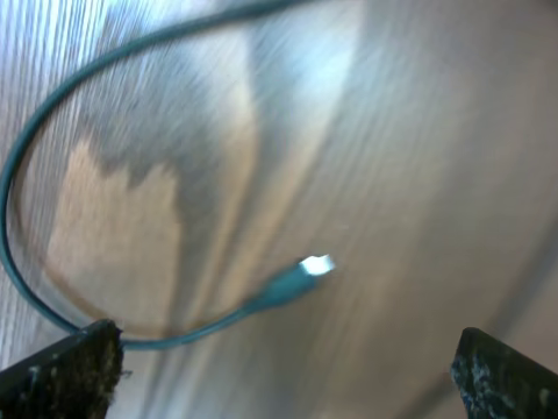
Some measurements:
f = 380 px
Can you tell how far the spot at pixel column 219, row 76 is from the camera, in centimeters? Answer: 16.2cm
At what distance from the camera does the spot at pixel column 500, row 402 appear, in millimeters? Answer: 75mm
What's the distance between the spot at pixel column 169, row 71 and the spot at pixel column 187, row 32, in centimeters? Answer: 1.8cm
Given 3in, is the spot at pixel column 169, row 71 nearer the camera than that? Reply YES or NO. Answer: NO
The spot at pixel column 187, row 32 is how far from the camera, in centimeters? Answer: 15.8cm
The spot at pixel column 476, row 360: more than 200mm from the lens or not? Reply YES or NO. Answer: NO
